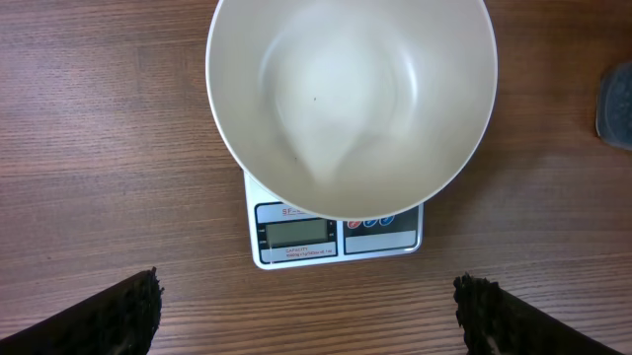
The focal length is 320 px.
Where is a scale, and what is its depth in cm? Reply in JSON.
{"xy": [297, 240], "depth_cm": 27.4}
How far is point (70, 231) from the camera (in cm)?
26.9
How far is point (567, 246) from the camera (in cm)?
33.0
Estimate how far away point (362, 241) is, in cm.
28.3
